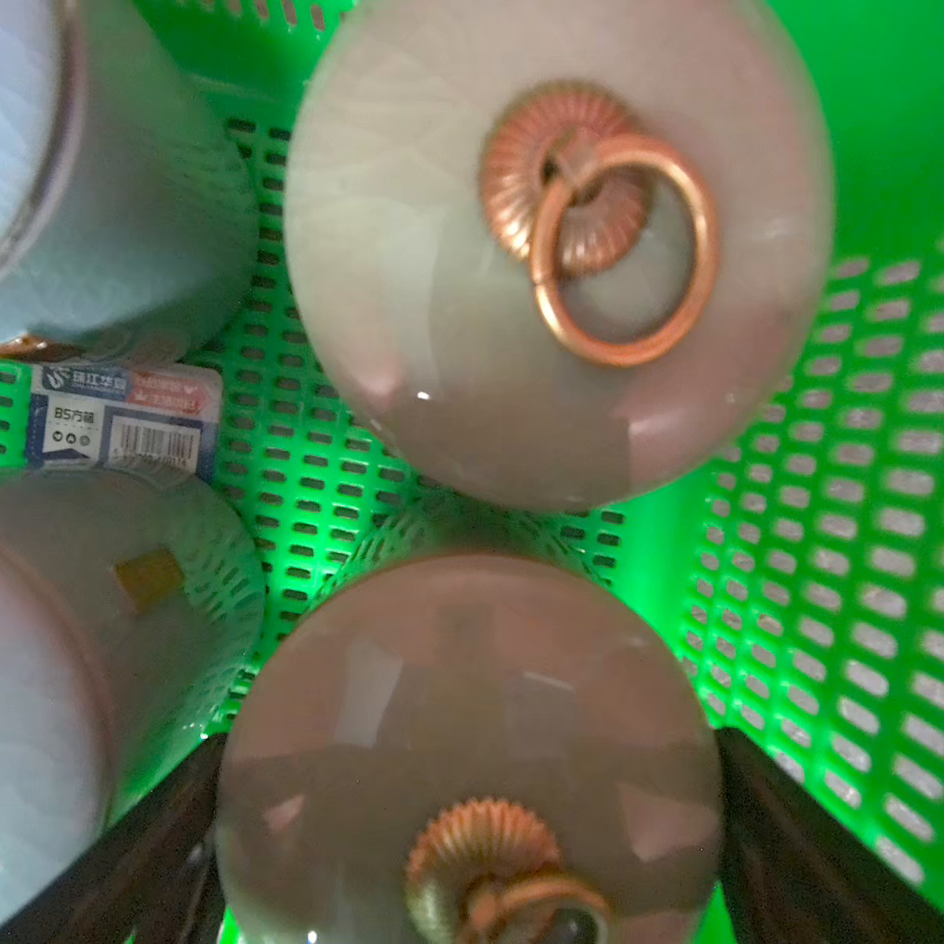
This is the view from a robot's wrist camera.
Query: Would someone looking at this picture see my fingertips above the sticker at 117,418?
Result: no
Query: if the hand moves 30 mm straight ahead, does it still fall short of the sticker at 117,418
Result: yes
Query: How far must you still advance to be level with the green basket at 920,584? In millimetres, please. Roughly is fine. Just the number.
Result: 15
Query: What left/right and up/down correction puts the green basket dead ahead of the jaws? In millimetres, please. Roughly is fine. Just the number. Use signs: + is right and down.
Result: +82, -26
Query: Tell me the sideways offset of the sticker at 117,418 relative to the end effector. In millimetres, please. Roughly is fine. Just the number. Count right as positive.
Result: -105
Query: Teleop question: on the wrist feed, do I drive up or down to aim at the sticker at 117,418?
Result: up
